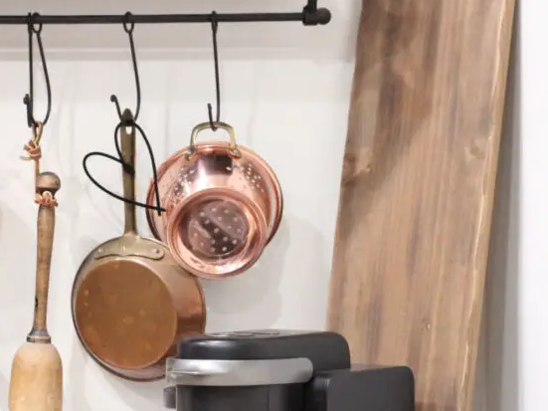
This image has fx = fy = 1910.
[INFO] spatial distance pixel (424, 92) to the copper colander seen at (216, 206): 0.25 m
[INFO] spatial distance pixel (440, 392) to pixel (396, 18): 0.42 m
[INFO] distance from camera to pixel (396, 18): 2.06 m
[INFO] the copper colander z distance from camera: 2.06 m
[INFO] pixel (346, 114) depth from viewpoint: 2.14 m
[INFO] camera depth of pixel (424, 92): 2.01 m
[INFO] camera range to pixel (440, 392): 1.93 m
